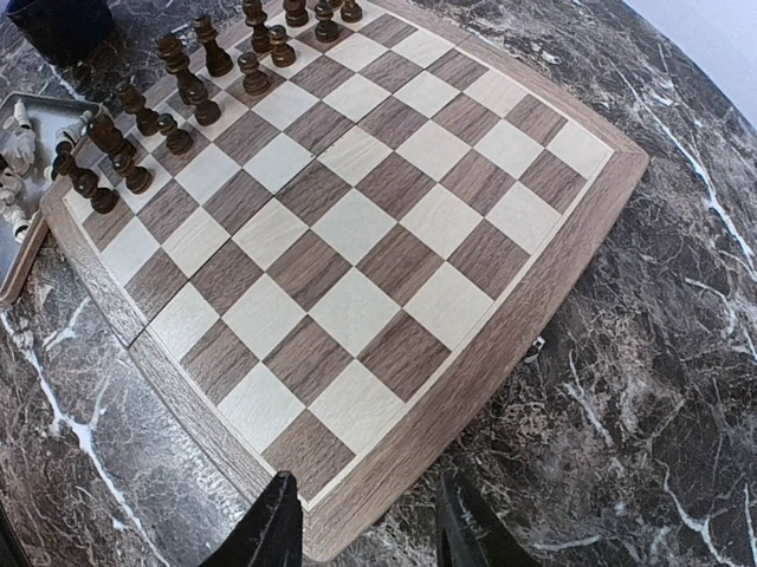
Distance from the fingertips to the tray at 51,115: 38.9 cm.
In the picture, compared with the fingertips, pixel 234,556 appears lower.
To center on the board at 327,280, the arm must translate left.
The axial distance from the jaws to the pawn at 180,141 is 16.0 cm.
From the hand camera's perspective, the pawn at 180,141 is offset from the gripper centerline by 7.2 cm up.
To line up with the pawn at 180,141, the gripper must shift left.
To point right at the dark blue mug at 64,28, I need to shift 27.7 cm to the left and 19.1 cm up.
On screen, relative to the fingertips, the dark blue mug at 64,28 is higher.
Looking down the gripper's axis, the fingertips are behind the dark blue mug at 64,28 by 25.8 cm.
